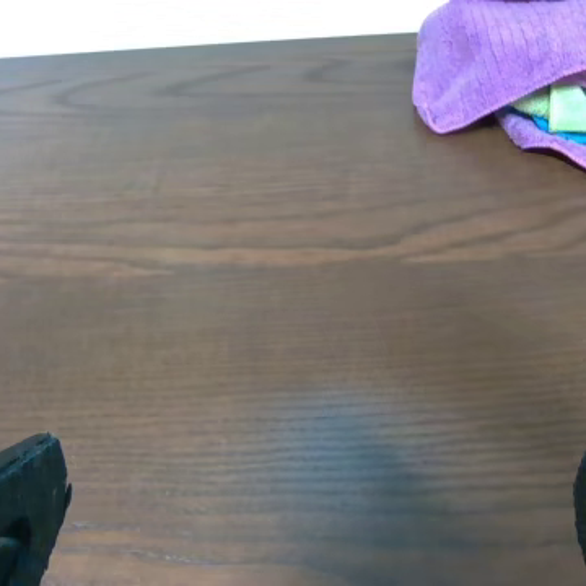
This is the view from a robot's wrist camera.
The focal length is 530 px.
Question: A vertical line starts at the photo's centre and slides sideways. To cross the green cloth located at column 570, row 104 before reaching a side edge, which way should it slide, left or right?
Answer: right

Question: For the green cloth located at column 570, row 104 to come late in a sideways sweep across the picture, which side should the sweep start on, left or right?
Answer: left

